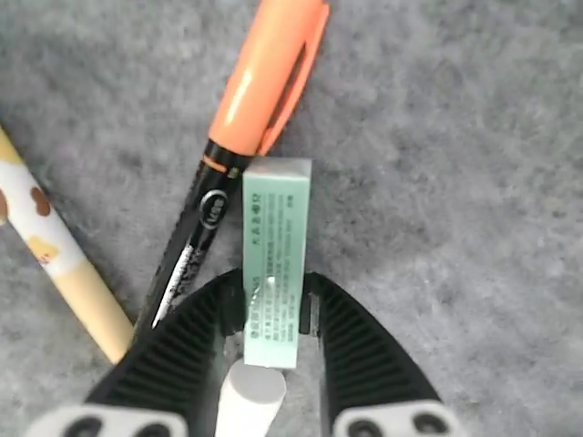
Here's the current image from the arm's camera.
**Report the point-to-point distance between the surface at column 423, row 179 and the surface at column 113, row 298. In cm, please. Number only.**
10.2

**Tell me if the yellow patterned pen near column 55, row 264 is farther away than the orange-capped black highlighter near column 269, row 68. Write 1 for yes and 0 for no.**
1

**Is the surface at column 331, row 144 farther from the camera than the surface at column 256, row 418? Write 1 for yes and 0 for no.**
0

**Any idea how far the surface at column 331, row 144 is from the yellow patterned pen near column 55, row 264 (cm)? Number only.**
8.8

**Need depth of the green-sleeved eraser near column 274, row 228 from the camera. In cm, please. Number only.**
10.9

